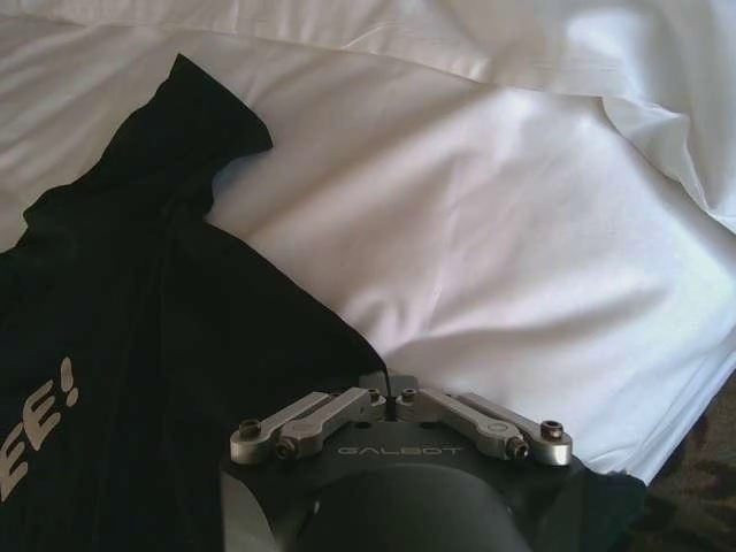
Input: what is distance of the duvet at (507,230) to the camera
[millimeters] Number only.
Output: 262
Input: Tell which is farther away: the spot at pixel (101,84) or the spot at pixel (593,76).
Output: spot at pixel (101,84)
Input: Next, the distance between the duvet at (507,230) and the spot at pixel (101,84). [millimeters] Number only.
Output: 516
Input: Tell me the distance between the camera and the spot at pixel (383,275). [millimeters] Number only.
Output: 265
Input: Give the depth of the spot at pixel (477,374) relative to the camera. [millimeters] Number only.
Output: 250
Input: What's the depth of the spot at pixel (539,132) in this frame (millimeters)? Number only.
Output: 266
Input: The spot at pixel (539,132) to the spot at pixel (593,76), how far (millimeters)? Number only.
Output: 39
